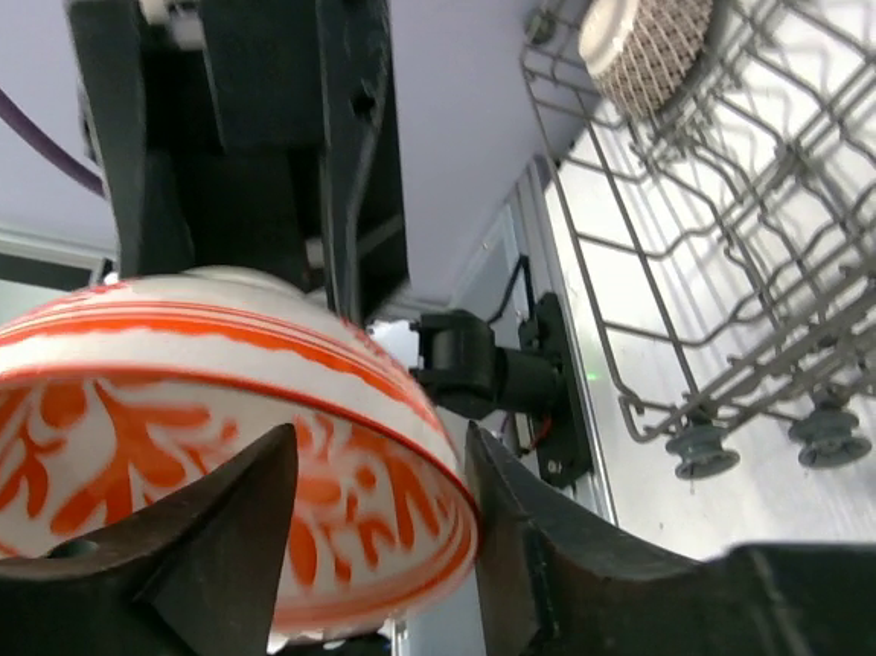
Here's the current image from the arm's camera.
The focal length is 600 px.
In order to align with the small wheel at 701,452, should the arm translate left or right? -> right
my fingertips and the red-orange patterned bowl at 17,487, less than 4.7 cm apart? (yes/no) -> no
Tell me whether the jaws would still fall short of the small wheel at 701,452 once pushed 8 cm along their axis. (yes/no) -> no
